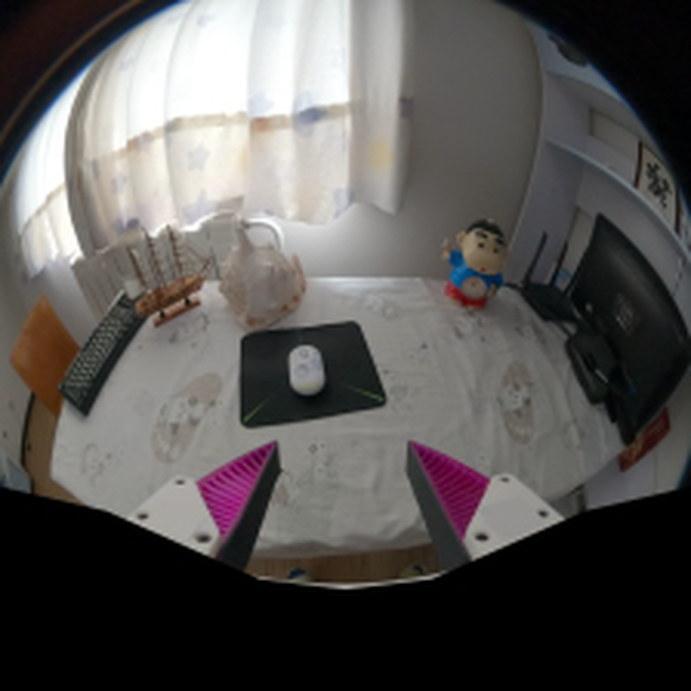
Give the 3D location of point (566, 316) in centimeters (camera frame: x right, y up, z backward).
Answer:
(70.0, 9.0, -63.6)

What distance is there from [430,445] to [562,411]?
355mm

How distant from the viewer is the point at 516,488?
0.273 ft

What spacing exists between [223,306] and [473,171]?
2.765 feet

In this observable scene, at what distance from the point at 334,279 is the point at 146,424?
55.5cm

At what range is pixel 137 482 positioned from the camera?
298 mm

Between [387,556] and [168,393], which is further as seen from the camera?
[387,556]

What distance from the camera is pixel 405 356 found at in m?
0.529

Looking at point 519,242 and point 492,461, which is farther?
point 519,242

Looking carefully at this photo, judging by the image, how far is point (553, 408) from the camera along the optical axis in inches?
17.67

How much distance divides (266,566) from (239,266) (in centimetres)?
113.9

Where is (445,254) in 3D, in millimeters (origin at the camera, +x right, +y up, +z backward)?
(246, 221, -608)

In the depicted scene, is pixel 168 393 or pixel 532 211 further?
pixel 532 211

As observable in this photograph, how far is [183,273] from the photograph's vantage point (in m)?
0.522

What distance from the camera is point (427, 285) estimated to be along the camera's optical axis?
68.7 cm

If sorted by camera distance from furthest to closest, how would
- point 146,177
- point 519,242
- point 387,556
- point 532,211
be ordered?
point 387,556 > point 519,242 > point 532,211 > point 146,177

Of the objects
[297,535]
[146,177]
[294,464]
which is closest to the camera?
[297,535]

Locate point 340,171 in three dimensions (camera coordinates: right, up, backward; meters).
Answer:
(-0.013, 0.445, -0.591)

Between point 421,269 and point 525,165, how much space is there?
594mm

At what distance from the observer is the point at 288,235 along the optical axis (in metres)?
0.829

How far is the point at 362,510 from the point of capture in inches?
13.10

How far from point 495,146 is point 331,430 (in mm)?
932

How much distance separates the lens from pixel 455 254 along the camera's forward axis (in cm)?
59.1
